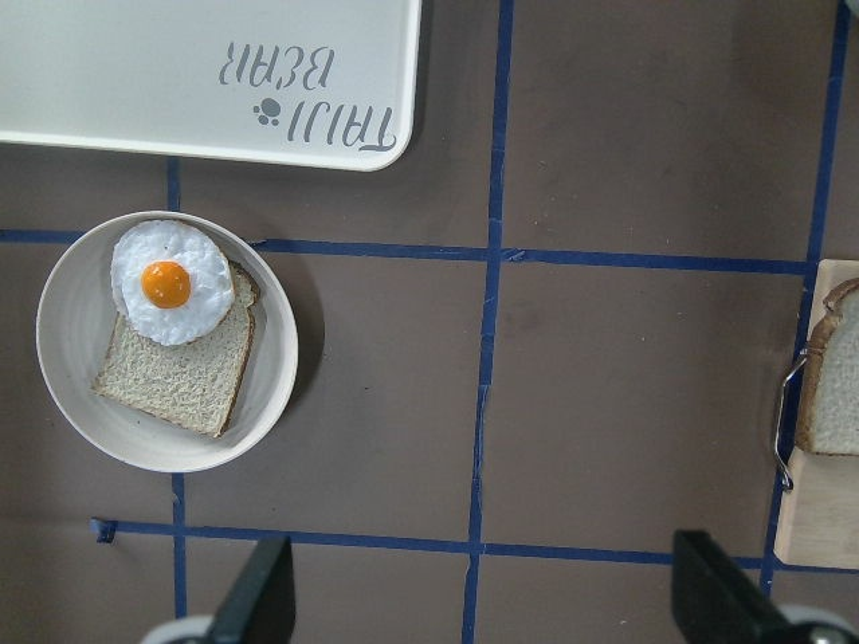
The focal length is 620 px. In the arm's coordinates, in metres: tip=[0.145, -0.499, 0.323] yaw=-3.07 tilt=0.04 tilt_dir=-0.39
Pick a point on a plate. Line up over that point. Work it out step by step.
Plate: pixel (75, 315)
Where the gripper would land: (464, 357)
Gap right in the picture ≈ -0.297 m
Gap up in the picture ≈ 0.040 m
Picture right, in the arm's axes = (cos(yaw), sin(yaw)) = (cos(-3.07), sin(-3.07)) = (-0.997, -0.072)
Picture up, in the arm's axes = (-sin(yaw), cos(yaw)) = (0.072, -0.997)
Move = gap right · picture right + gap up · picture up = -0.297 · (-0.997, -0.072) + 0.040 · (0.072, -0.997) = (0.299, -0.018) m
Goal = tip + move = (0.145, -0.499) + (0.299, -0.018) = (0.444, -0.517) m
Distance to move = √(0.299² + (-0.018)²) = 0.300 m
Lined up before moving (within 0.02 m)? 0.300 ≥ 0.02, so no
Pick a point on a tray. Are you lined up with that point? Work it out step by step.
Tray: pixel (273, 81)
Where the gripper would land: (464, 357)
Gap right in the picture ≈ -0.136 m
Gap up in the picture ≈ 0.209 m
Picture right, in the arm's axes = (cos(yaw), sin(yaw)) = (cos(-3.07), sin(-3.07)) = (-0.997, -0.072)
Picture up, in the arm's axes = (-sin(yaw), cos(yaw)) = (0.072, -0.997)
Move = gap right · picture right + gap up · picture up = -0.136 · (-0.997, -0.072) + 0.209 · (0.072, -0.997) = (0.151, -0.199) m
Goal = tip + move = (0.145, -0.499) + (0.151, -0.199) = (0.296, -0.698) m
Distance to move = √(0.151² + (-0.199)²) = 0.250 m
Lined up (within 0.02 m)? 0.250 ≥ 0.02, so no
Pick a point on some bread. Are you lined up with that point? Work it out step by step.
Bread: pixel (827, 423)
Where the gripper would land: (464, 357)
Gap right in the picture ≈ 0.264 m
Gap up in the picture ≈ -0.051 m
Picture right, in the arm's axes = (cos(yaw), sin(yaw)) = (cos(-3.07), sin(-3.07)) = (-0.997, -0.072)
Picture up, in the arm's axes = (-sin(yaw), cos(yaw)) = (0.072, -0.997)
Move = gap right · picture right + gap up · picture up = 0.264 · (-0.997, -0.072) + (-0.051) · (0.072, -0.997) = (-0.267, 0.032) m
Goal = tip + move = (0.145, -0.499) + (-0.267, 0.032) = (-0.122, -0.467) m
Distance to move = √((-0.267)² + 0.032²) = 0.269 m
Lined up (within 0.02 m)? 0.269 ≥ 0.02, so no
